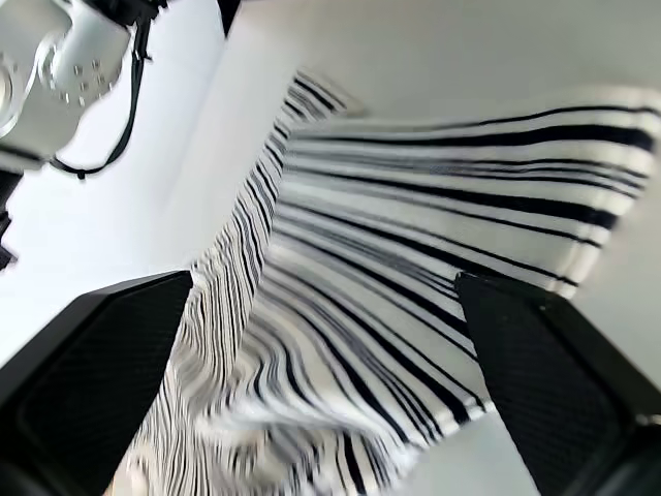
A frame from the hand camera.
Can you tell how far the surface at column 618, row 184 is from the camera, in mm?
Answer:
About 93 millimetres.
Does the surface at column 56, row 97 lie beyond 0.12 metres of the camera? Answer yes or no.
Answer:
Yes.
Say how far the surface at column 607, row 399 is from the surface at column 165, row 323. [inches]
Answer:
About 3.7 inches.
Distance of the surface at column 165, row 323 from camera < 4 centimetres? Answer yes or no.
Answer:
No.
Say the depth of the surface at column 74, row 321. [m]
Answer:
About 0.059 metres.
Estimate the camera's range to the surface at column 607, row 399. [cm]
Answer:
About 4.6 centimetres.
